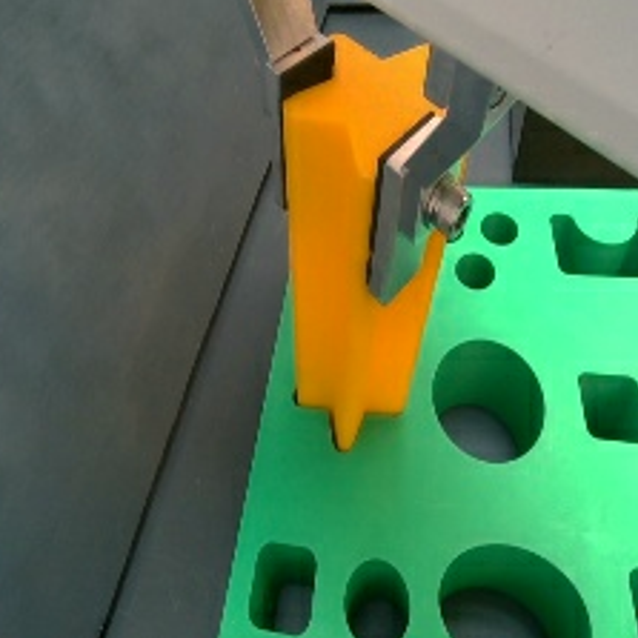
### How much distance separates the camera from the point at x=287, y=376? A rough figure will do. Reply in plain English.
Around 24 centimetres.

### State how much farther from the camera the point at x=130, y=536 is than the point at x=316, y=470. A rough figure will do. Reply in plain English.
It's 4 centimetres farther away.

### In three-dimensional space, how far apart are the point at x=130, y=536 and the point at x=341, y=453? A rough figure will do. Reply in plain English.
Roughly 13 centimetres in a straight line.

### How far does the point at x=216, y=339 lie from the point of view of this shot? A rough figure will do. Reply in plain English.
The camera is 32 centimetres from the point at x=216, y=339.

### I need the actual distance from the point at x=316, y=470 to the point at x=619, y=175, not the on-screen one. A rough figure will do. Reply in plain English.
They're about 30 centimetres apart.

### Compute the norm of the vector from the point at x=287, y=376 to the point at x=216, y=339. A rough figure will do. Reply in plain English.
Roughly 10 centimetres in a straight line.

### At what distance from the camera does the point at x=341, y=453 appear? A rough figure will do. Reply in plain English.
About 21 centimetres from the camera.

